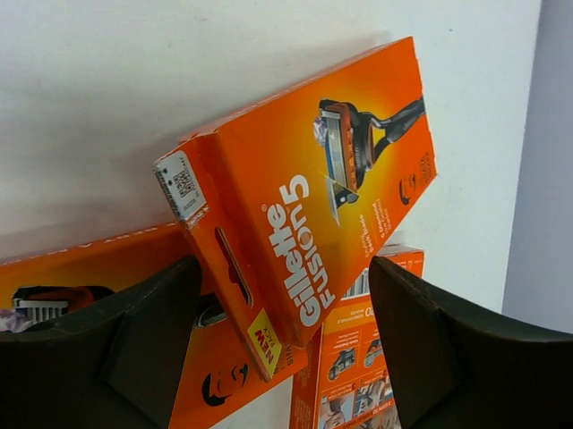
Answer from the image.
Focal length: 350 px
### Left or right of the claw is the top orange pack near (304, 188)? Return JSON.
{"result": "right"}

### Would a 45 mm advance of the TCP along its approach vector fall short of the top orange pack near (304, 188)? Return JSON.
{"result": false}

